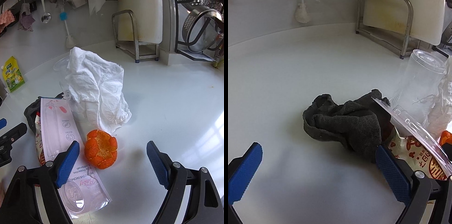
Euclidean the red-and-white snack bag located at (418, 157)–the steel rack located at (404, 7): 34.0 cm
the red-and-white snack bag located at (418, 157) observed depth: 12.3 cm
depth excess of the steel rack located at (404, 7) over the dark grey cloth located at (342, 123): 11.3 cm
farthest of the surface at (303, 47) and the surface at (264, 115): The surface at (303, 47)
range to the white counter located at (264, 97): 20.5 cm
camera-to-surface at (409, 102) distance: 16.9 cm
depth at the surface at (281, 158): 14.3 cm
